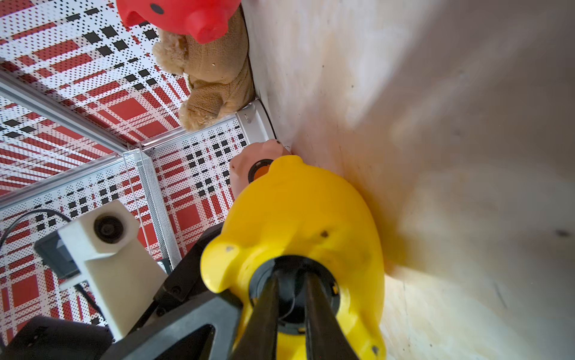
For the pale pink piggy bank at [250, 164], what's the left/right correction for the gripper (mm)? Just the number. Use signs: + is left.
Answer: +53
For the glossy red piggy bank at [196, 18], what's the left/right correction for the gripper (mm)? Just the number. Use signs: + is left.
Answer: +69
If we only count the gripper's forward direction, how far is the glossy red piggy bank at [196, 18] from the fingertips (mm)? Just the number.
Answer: 114
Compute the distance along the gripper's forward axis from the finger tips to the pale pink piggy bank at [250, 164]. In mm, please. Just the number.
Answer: 180
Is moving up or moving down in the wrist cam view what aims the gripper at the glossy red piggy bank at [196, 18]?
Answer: up
